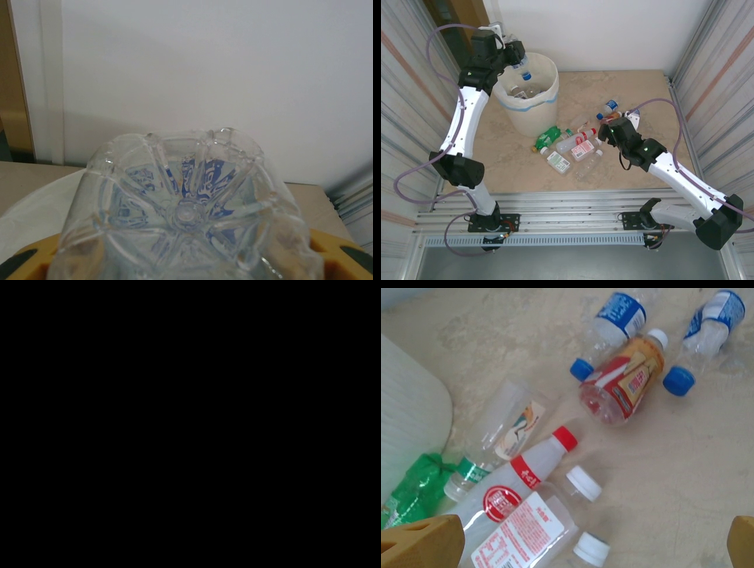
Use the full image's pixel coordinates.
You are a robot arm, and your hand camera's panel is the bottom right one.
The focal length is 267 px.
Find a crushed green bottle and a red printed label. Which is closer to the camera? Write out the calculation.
Crushed green bottle: at (409, 488), depth ≈ 32.1 cm
Red printed label: at (531, 529), depth ≈ 25.9 cm
Depths: 25.9 < 32.1
Closer to the camera: red printed label
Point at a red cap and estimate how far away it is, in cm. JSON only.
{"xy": [565, 439], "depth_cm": 30.7}
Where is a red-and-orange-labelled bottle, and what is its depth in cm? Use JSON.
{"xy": [625, 383], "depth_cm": 27.3}
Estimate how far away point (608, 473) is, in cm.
30.7
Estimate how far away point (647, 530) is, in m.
0.27
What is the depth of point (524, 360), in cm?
40.5
